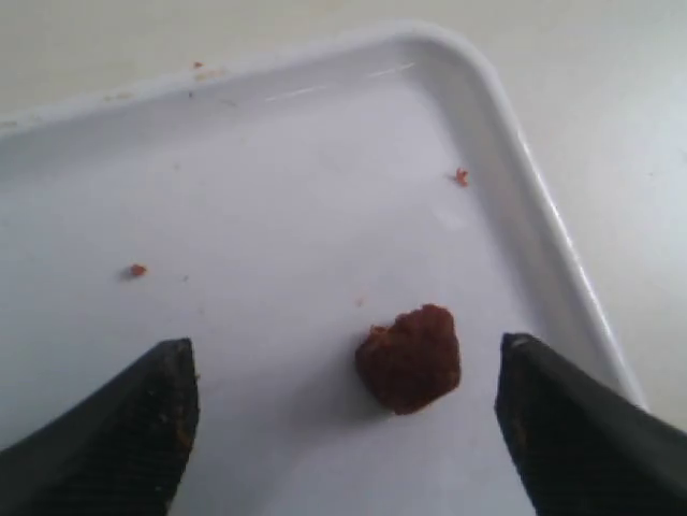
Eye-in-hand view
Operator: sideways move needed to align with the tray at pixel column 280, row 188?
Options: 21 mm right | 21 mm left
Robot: 21 mm left
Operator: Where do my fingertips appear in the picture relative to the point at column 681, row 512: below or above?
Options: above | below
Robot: above
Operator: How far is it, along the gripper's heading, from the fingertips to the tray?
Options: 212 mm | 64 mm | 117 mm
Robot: 64 mm
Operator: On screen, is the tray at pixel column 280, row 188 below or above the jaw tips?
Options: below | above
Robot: above
